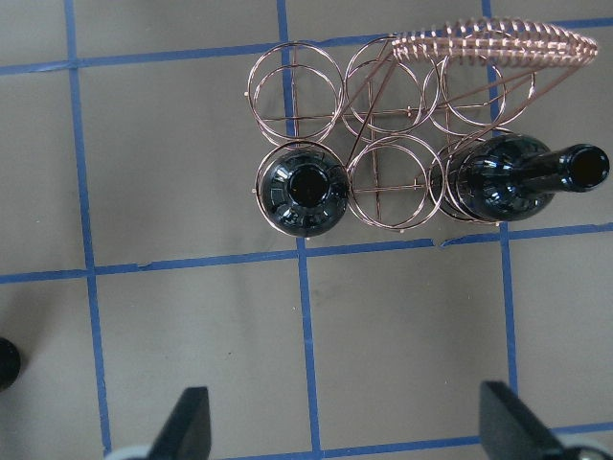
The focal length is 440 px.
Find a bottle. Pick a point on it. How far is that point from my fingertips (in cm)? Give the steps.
Where the fingertips would meet: pixel (342, 393), depth ≈ 16.0 cm
Bottle: pixel (505, 177), depth ≈ 34.1 cm
Forward = object depth - fingertip depth = 34.1 - 16.0 = 18.1 cm
Right of the fingertips ≈ 13.8 cm
Down from the fingertips ≈ -9.8 cm
Total distance = √(forward² + right² + down²) = √(18.1² + 13.8² + (-9.8)²) = 24.8 cm
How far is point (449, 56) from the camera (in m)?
0.192
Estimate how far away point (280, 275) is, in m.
0.516
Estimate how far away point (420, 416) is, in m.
0.524
